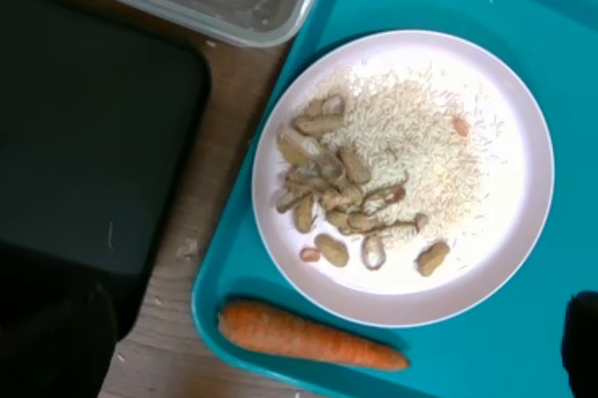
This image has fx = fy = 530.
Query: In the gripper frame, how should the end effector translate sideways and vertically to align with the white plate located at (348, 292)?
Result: Right by 0.2 inches / down by 6.8 inches.
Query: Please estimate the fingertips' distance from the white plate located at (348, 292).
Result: 10.1 inches.
